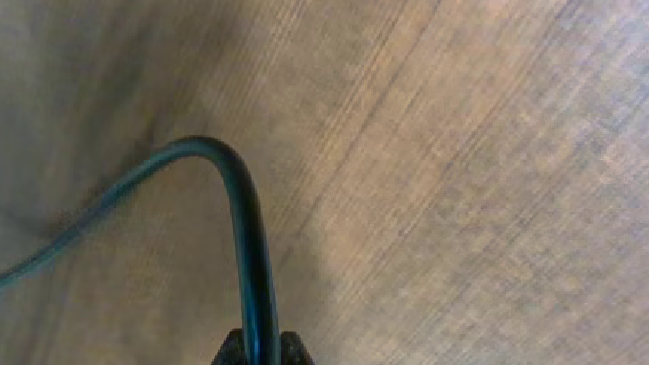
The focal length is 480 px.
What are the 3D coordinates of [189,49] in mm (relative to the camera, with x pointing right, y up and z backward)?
(-43, 42, -149)

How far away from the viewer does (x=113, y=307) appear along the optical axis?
0.625 feet

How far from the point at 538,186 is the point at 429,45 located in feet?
0.14

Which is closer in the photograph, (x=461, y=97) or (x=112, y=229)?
(x=461, y=97)

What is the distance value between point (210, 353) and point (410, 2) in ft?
0.46

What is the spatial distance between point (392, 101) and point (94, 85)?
0.350 feet

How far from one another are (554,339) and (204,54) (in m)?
0.13

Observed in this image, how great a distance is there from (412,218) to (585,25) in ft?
0.20

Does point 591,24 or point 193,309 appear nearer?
point 591,24

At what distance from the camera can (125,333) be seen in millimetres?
192

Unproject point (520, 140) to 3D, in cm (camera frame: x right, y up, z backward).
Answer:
(4.7, 1.0, -12.5)

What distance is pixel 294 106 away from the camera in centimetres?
14.2

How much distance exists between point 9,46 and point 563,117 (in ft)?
0.63

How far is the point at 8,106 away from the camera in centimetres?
18.3

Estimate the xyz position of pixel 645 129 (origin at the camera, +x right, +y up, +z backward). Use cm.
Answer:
(7.1, 1.2, -11.6)

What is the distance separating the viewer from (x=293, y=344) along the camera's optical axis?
0.09 meters

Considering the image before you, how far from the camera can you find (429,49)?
126mm

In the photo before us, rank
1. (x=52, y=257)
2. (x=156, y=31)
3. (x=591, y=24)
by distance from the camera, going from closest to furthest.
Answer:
(x=591, y=24), (x=156, y=31), (x=52, y=257)

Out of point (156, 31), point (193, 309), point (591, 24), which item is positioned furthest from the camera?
point (193, 309)

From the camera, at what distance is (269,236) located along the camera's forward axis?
0.15m

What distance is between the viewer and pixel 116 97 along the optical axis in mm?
163

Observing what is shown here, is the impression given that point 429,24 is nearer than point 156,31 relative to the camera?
Yes

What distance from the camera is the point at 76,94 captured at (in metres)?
0.17
